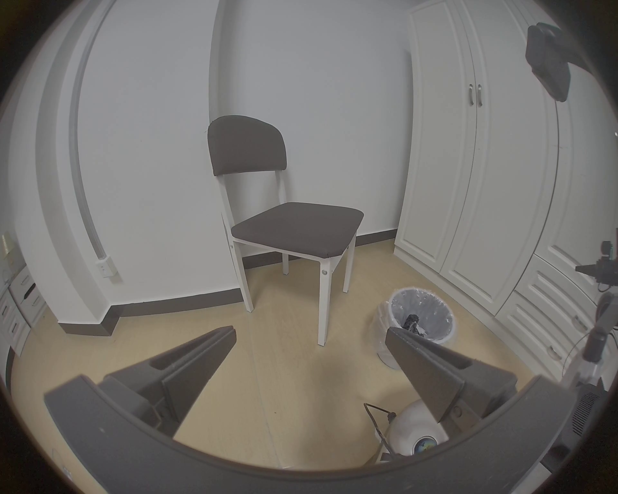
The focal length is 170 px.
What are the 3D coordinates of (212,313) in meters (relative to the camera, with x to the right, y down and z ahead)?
(-0.467, 0.322, 0.710)

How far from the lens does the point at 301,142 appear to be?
0.816 metres

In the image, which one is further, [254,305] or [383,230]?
[383,230]

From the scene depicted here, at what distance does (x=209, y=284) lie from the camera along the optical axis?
2.285 feet

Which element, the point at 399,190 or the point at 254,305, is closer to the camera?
the point at 254,305

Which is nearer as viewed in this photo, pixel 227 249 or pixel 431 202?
pixel 227 249

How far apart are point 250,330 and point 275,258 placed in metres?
0.510

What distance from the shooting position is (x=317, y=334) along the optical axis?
64.3 centimetres

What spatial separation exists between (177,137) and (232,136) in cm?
20.8

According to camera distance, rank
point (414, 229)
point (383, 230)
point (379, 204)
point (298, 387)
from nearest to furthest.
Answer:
point (298, 387), point (414, 229), point (379, 204), point (383, 230)

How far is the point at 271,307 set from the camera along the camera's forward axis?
0.769 m

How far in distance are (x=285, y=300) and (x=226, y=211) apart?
0.514 meters

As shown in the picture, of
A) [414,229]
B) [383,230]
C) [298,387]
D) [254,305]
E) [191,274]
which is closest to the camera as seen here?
[298,387]

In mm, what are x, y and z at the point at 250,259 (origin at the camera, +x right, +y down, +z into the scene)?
(-367, 76, 1016)

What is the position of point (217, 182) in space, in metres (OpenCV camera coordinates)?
(-0.286, -0.203, 0.461)

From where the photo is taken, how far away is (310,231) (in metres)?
0.466

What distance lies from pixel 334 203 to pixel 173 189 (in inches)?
34.70

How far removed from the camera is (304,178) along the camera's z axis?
919 millimetres

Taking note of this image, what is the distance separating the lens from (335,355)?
557 millimetres

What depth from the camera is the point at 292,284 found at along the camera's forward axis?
92.1cm

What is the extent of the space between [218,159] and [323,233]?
384mm

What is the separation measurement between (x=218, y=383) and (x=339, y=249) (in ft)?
2.005

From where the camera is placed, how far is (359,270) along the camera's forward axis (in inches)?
40.42
